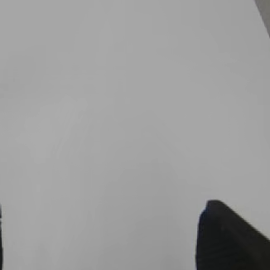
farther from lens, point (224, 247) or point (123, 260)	point (123, 260)
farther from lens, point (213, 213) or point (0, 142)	point (0, 142)
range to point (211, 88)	18.0 inches
